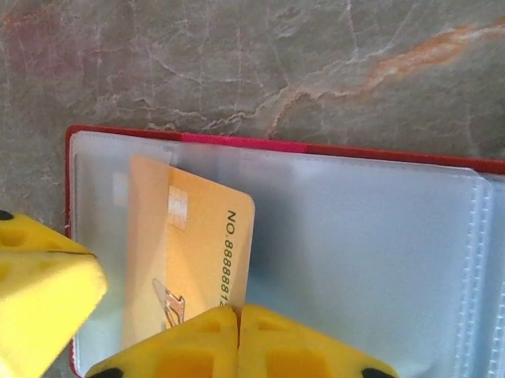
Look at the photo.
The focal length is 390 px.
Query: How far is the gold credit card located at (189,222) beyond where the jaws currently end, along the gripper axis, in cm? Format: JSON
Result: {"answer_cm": 1.8}
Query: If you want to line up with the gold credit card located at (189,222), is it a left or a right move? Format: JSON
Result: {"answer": "left"}
